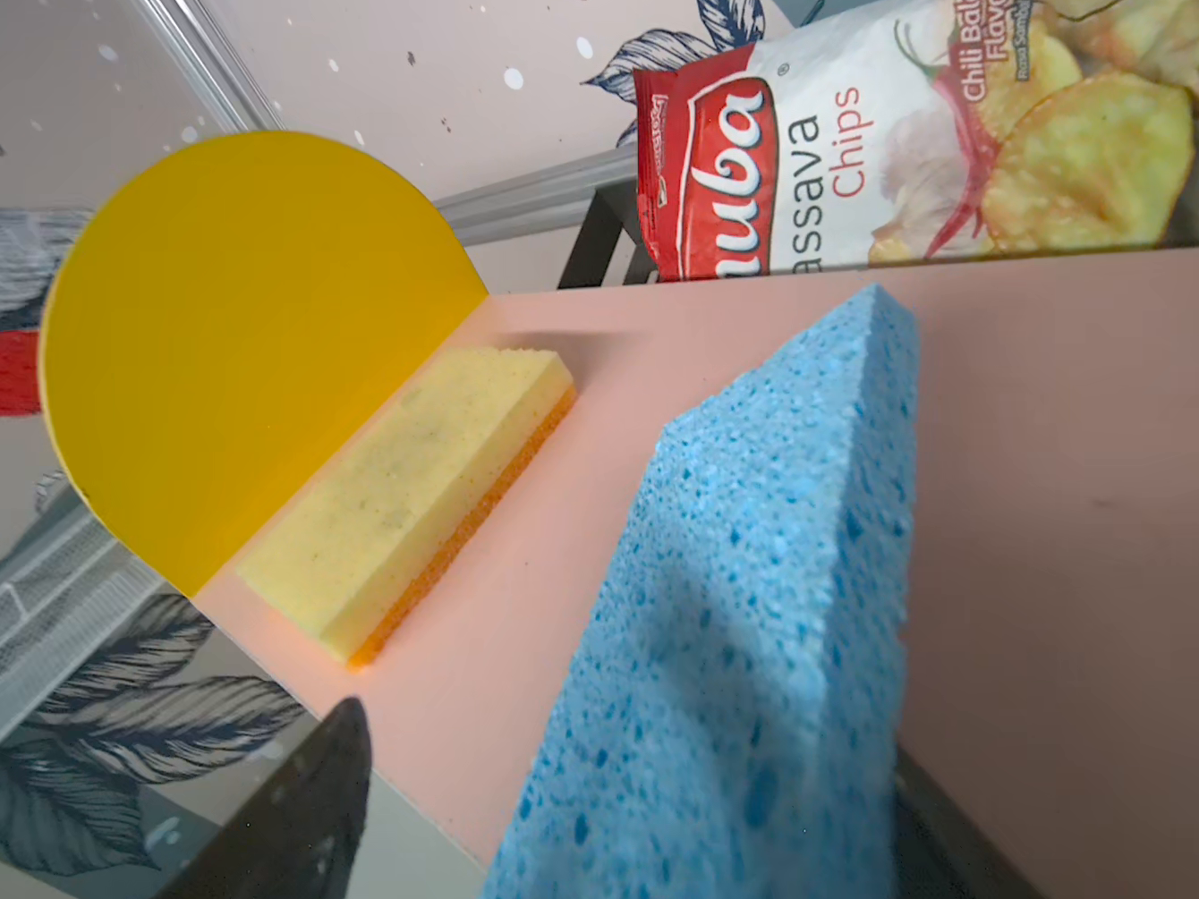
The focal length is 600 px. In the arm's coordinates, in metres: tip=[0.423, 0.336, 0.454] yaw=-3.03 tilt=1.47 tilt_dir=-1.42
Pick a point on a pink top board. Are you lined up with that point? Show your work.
Pink top board: at (1185, 639)
Where the gripper would land if lowered vertically: (607, 741)
Gap right in the image ≈ 0.094 m
Gap up in the image ≈ 0.013 m
Image right, in the arm's axes = (cos(yaw), sin(yaw)) = (cos(-3.03), sin(-3.03)) = (-0.994, -0.111)
Image up, in the arm's axes = (-sin(yaw), cos(yaw)) = (0.111, -0.994)
Move = gap right × image right + gap up × image up = 0.094 × (-0.994, -0.111) + 0.013 × (0.111, -0.994) = (-0.092, -0.023) m
Goal = tip + move = (0.423, 0.336) + (-0.092, -0.023) = (0.331, 0.313) m
Distance to move = √((-0.092)² + (-0.023)²) = 0.095 m
Lined up (within 0.02 m)? 0.095 ≥ 0.02, so no
